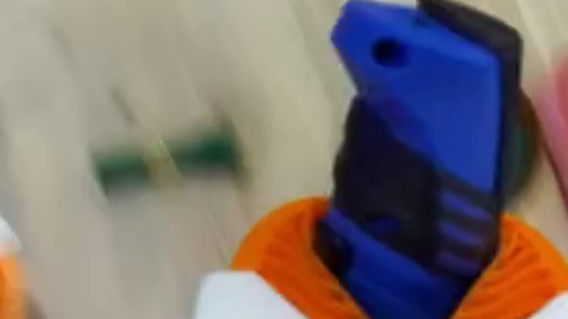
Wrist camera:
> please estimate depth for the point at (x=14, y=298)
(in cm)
30.3 centimetres
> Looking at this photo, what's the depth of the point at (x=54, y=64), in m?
0.529 metres
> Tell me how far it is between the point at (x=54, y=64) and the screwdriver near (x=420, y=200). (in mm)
425 millimetres
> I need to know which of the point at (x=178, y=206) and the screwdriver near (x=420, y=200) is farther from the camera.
the point at (x=178, y=206)
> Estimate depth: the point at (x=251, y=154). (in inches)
21.2 inches
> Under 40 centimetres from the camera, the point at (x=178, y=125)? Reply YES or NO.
NO
